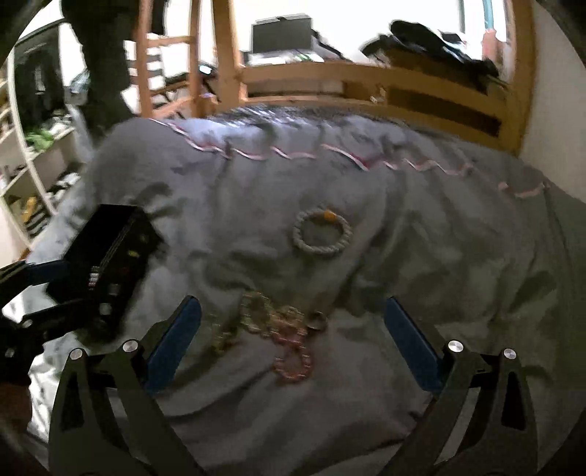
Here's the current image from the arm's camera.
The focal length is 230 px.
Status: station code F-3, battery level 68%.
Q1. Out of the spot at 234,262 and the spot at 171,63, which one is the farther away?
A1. The spot at 171,63

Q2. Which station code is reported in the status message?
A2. The reported station code is F-3.

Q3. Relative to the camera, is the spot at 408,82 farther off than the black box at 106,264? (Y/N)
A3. Y

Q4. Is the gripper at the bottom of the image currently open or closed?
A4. It is open.

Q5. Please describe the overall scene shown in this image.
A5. The image shows a bed-like surface covered with rumpled grey fabric, with a wooden frame at the far end. Several bracelet-like items lie on the fabric, and a black box stands on the left. Shelves and assorted dark items are visible in the background.

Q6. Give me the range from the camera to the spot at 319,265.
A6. 9.6 inches

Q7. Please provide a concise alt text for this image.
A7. A gripper with blue pads is positioned above a grey fabric surface on which several pieces of beaded jewellery lie.

